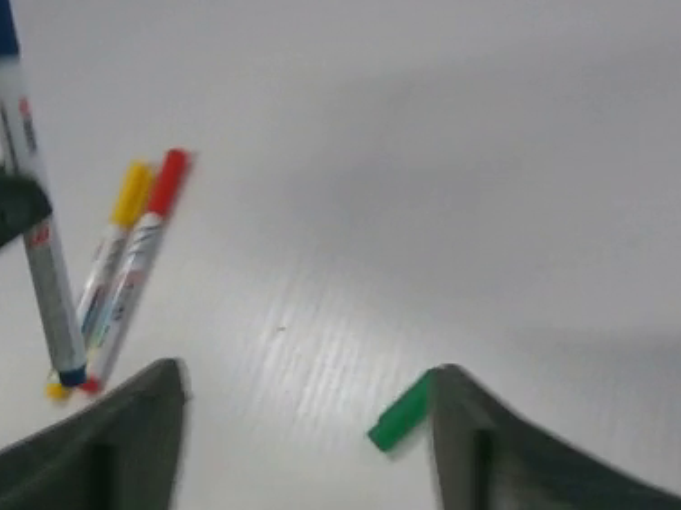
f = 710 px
If we want the green cap at (403, 415) and the yellow-capped pen at (138, 178) less likely to touch, which way should the green cap at (403, 415) be nudged sideways in the picture, left or right?
Answer:
right
Which sideways error, left or right from the camera's view, does the yellow-capped pen at (138, 178) have when the gripper is the reference?
Answer:
left
